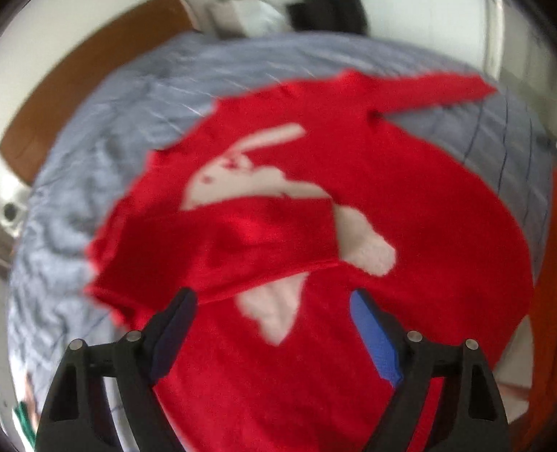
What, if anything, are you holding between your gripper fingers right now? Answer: Nothing that can be seen
Compared with the point at (x=356, y=287), is the point at (x=241, y=246) farther from the camera? Write 1 for yes and 0 for no. Answer: 1
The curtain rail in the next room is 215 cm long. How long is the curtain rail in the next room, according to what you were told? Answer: The curtain rail in the next room is 215 cm long.
The grey striped bed cover at (x=104, y=110) vs the red sweater at (x=401, y=215): is the first one nearer the camera? Write 1 for yes and 0 for no. Answer: 0
Looking at this photo, what's the depth of the point at (x=420, y=124) (inches)? Answer: Roughly 8in.
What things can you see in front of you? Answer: Red and white garment, grey patterned bedding, black gripper fingers
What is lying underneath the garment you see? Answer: Grey patterned bedding
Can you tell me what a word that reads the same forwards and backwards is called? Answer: A word that reads the same forwards and backwards is called a palindrome.
